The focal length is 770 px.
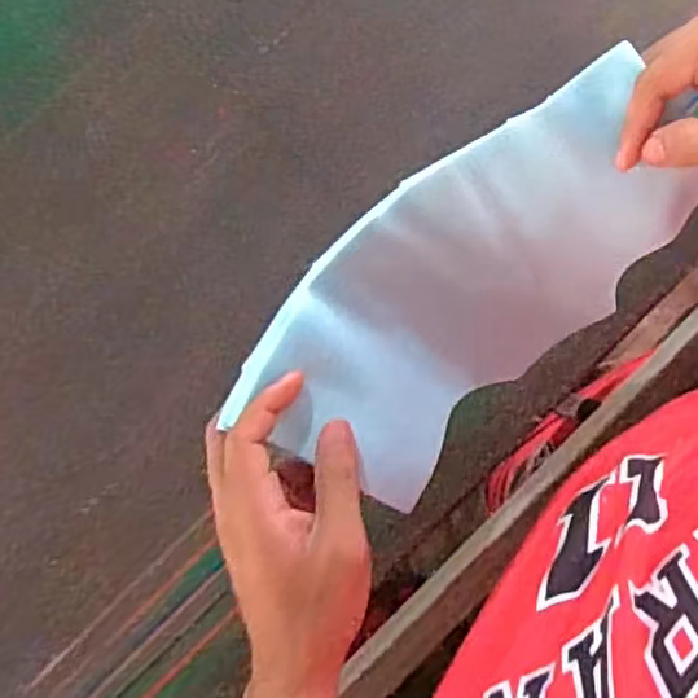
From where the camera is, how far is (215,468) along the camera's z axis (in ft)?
1.506

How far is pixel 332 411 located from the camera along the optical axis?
0.477 meters

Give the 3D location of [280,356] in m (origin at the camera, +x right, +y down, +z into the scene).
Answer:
(-0.032, -0.001, 0.465)

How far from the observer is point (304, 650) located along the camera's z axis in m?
0.445

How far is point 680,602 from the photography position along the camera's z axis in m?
0.273

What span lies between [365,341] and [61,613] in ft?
1.886

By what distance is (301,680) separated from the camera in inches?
17.69

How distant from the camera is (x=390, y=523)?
2.017ft

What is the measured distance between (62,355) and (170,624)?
29.0cm

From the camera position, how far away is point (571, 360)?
23.52 inches

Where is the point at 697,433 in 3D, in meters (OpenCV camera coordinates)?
(0.197, 0.047, 0.419)

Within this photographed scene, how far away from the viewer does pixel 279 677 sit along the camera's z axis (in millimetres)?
456

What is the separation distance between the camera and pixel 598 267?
462 mm

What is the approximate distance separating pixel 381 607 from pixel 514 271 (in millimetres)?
274

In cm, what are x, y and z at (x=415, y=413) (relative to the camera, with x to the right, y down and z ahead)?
(4.6, 3.4, 48.9)

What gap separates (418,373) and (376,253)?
79 mm
